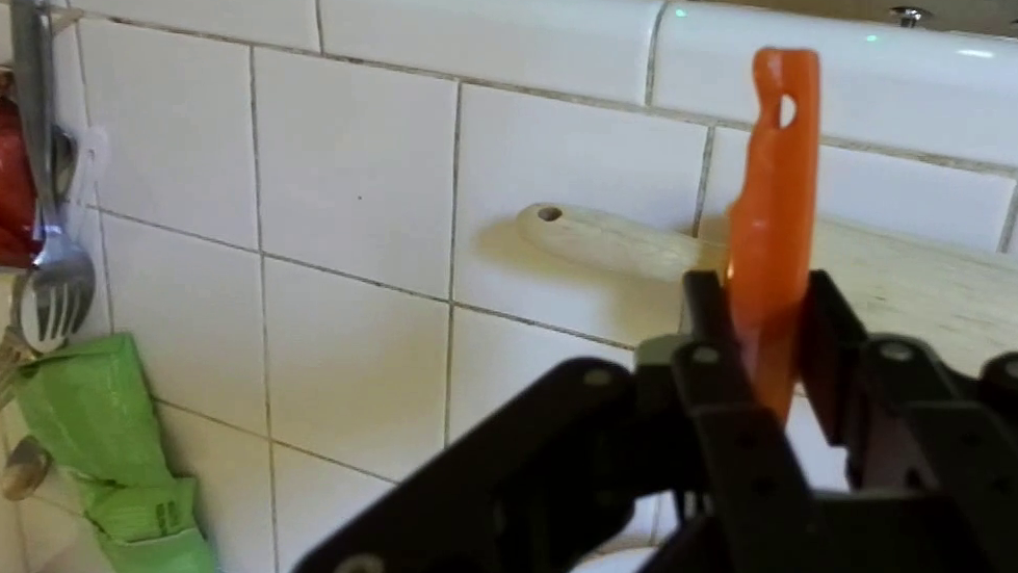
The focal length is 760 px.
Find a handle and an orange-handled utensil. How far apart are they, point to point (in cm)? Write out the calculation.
Handle: pixel (588, 237), depth ≈ 28.6 cm
Orange-handled utensil: pixel (772, 213), depth ≈ 15.4 cm
Offset across the image ≈ 4.4 cm
Depth offset = 28.6 - 15.4 = 13.2 cm
Straight-line distance = √(offset across the image² + depth offset²) = √(4.4² + 13.2²) = 13.9 cm
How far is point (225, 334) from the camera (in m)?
0.420
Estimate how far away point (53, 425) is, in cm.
44.7
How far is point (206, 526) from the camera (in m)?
0.470
